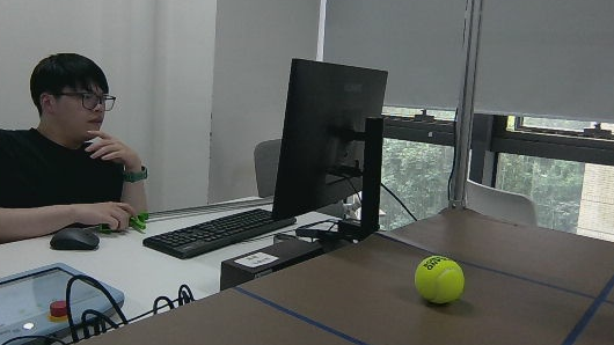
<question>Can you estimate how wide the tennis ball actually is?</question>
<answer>Around 66 millimetres</answer>
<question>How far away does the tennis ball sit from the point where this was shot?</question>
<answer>Around 752 millimetres</answer>
